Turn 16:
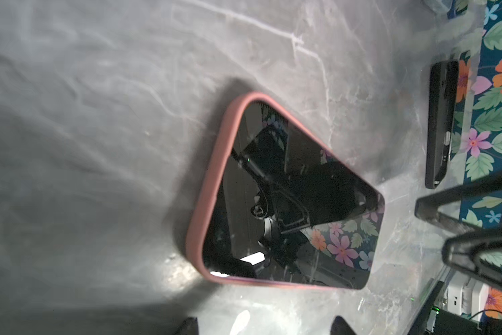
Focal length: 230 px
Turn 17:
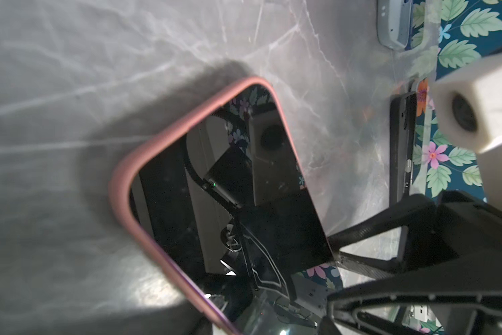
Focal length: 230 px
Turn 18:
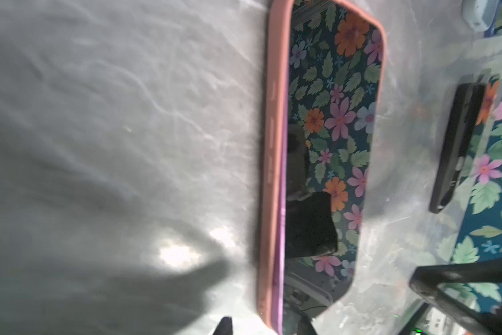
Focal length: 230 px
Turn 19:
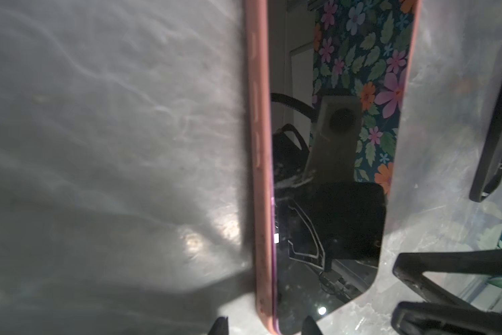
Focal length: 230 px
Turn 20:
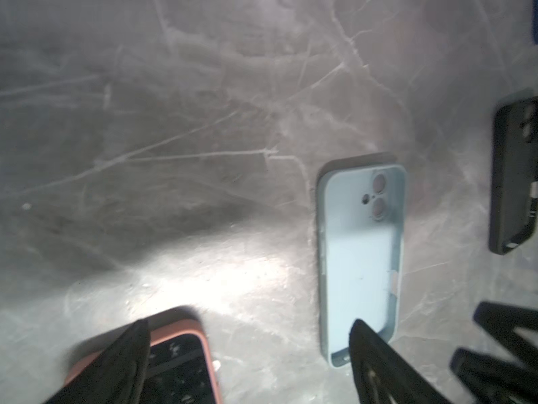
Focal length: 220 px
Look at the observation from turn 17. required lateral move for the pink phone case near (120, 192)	left
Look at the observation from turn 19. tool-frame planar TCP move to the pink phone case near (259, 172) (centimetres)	left 0.1; up 6.0
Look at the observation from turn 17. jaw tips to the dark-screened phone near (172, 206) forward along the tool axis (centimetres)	0.6
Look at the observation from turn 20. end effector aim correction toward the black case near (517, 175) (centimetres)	right 28.2; up 0.8
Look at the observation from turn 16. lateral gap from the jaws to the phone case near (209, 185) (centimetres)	left 2.1
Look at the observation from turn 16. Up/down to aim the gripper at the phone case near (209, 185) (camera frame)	up
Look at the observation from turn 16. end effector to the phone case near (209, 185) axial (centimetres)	1.9
